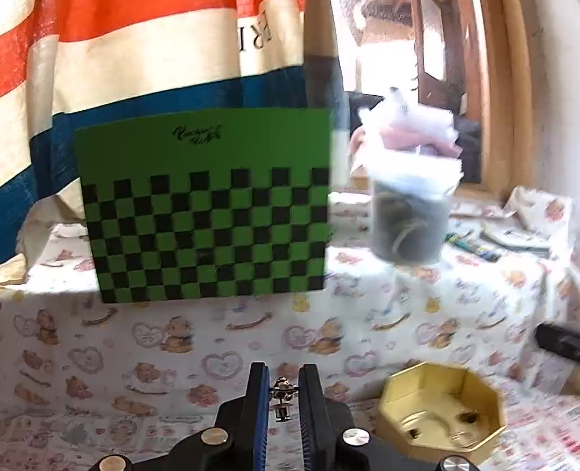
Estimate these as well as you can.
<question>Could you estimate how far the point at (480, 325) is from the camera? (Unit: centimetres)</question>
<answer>around 30.9 centimetres</answer>
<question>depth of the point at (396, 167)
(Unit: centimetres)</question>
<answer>around 27.6 centimetres</answer>
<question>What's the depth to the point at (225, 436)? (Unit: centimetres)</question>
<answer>around 7.1 centimetres</answer>
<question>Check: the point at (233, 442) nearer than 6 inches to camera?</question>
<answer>yes</answer>
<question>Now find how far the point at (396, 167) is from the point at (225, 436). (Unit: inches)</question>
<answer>around 10.2 inches</answer>
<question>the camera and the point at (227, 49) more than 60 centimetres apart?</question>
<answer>no</answer>
